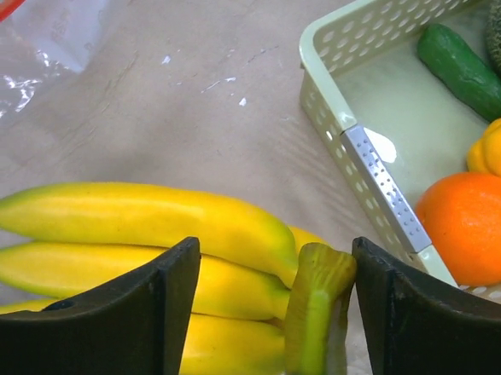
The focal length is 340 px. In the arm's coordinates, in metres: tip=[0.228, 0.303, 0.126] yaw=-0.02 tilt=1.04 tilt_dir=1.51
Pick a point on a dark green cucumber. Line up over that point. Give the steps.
Dark green cucumber: pixel (465, 72)
Spot straight below the gripper: (273, 246)
Gap right in the picture ≈ 0.153 m
Gap up in the picture ≈ 0.137 m
Picture right, in the arm's axes = (cos(yaw), sin(yaw)) = (cos(-0.02), sin(-0.02)) = (1.000, -0.020)
Picture up, in the arm's axes = (-sin(yaw), cos(yaw)) = (0.020, 1.000)
Move = gap right × picture right + gap up × picture up = 0.153 × (1.000, -0.020) + 0.137 × (0.020, 1.000) = (0.156, 0.134) m
Goal = tip + move = (0.228, 0.303) + (0.156, 0.134) = (0.384, 0.437) m
Length of the move = √(0.156² + 0.134²) = 0.206 m
Lined up before the move (within 0.02 m)? 0.206 ≥ 0.02, so no
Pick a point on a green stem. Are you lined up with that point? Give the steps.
Green stem: pixel (317, 318)
Spot straight below the gripper: (273, 246)
Gap right in the picture ≈ 0.013 m
Gap up in the picture ≈ -0.027 m
Picture right, in the arm's axes = (cos(yaw), sin(yaw)) = (cos(-0.02), sin(-0.02)) = (1.000, -0.020)
Picture up, in the arm's axes = (-sin(yaw), cos(yaw)) = (0.020, 1.000)
Move = gap right × picture right + gap up × picture up = 0.013 × (1.000, -0.020) + (-0.027) × (0.020, 1.000) = (0.012, -0.027) m
Goal = tip + move = (0.228, 0.303) + (0.012, -0.027) = (0.240, 0.276) m
Length of the move = √(0.012² + (-0.027)²) = 0.030 m
Lined up (within 0.02 m)? 0.030 ≥ 0.02, so no
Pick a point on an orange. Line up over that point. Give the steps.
Orange: pixel (480, 225)
Spot straight below the gripper: (273, 246)
Gap right in the picture ≈ 0.126 m
Gap up in the picture ≈ 0.013 m
Picture right, in the arm's axes = (cos(yaw), sin(yaw)) = (cos(-0.02), sin(-0.02)) = (1.000, -0.020)
Picture up, in the arm's axes = (-sin(yaw), cos(yaw)) = (0.020, 1.000)
Move = gap right × picture right + gap up × picture up = 0.126 × (1.000, -0.020) + 0.013 × (0.020, 1.000) = (0.126, 0.010) m
Goal = tip + move = (0.228, 0.303) + (0.126, 0.010) = (0.354, 0.313) m
Length of the move = √(0.126² + 0.010²) = 0.126 m
Lined up before the move (within 0.02 m)? 0.126 ≥ 0.02, so no
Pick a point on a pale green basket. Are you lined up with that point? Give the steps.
Pale green basket: pixel (329, 95)
Spot straight below the gripper: (273, 246)
Gap right in the picture ≈ 0.031 m
Gap up in the picture ≈ 0.086 m
Picture right, in the arm's axes = (cos(yaw), sin(yaw)) = (cos(-0.02), sin(-0.02)) = (1.000, -0.020)
Picture up, in the arm's axes = (-sin(yaw), cos(yaw)) = (0.020, 1.000)
Move = gap right × picture right + gap up × picture up = 0.031 × (1.000, -0.020) + 0.086 × (0.020, 1.000) = (0.033, 0.085) m
Goal = tip + move = (0.228, 0.303) + (0.033, 0.085) = (0.261, 0.388) m
Length of the move = √(0.033² + 0.085²) = 0.091 m
Lined up (within 0.02 m)? 0.091 ≥ 0.02, so no
